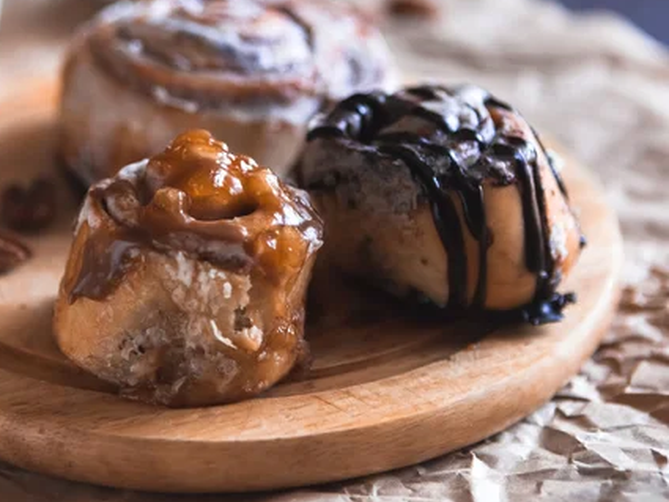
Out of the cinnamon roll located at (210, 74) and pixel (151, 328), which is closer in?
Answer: pixel (151, 328)
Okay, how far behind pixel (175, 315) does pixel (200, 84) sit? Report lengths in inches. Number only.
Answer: 2.8
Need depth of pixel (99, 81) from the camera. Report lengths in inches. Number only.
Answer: 18.4
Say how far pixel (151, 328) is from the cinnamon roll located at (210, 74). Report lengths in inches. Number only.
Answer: 3.8
